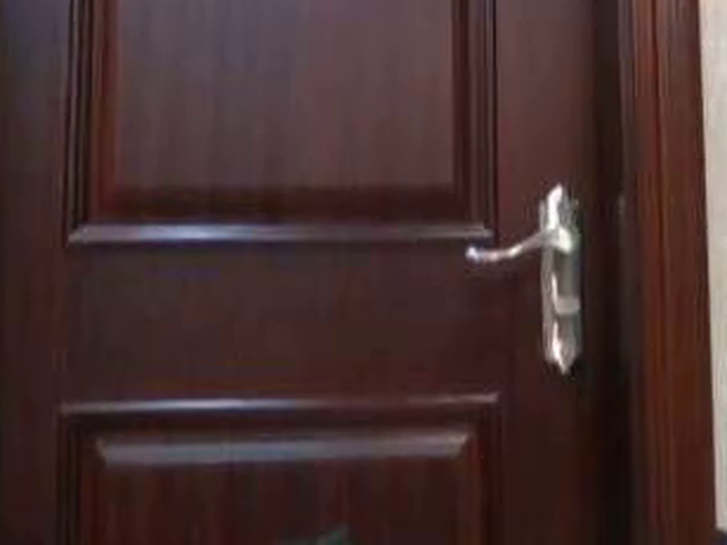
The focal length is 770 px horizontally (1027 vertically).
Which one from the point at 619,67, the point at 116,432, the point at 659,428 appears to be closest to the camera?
the point at 659,428

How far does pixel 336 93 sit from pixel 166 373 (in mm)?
281

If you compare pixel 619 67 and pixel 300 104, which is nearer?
pixel 619 67

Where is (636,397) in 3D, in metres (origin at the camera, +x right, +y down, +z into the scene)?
(0.260, 0.089, 0.696)

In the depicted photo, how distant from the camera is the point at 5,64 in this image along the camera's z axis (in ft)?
2.858

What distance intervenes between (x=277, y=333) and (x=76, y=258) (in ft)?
0.695

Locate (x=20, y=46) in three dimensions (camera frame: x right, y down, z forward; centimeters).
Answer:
(-34.9, -17.6, 87.2)

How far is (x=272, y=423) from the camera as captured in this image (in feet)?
2.673

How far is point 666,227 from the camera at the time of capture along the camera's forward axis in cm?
68.6

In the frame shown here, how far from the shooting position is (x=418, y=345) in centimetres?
80.9

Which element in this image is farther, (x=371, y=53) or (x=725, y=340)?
(x=371, y=53)

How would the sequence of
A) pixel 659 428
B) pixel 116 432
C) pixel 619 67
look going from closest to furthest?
pixel 659 428 → pixel 619 67 → pixel 116 432

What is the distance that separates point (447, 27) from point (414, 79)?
2.26 inches

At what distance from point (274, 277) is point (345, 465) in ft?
0.541

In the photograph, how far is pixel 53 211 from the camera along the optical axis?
0.853 m

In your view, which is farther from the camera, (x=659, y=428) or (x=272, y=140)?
(x=272, y=140)

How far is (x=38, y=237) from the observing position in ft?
2.793

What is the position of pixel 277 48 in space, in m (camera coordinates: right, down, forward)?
(-0.087, -0.180, 0.855)

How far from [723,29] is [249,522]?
0.607 meters

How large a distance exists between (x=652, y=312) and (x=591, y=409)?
0.414 ft

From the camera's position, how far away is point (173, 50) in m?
0.862

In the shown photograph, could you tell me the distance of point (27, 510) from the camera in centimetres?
82.6

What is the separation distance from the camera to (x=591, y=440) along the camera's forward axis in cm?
77.5
